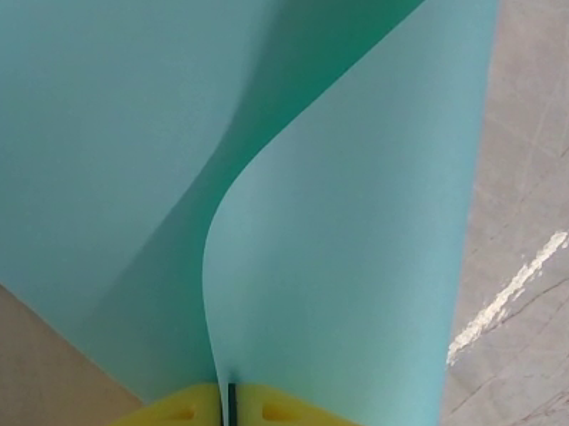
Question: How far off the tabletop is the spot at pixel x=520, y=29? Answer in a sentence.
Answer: It's 0.0 cm up.

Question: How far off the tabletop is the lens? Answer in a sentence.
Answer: It's 8.2 cm up.

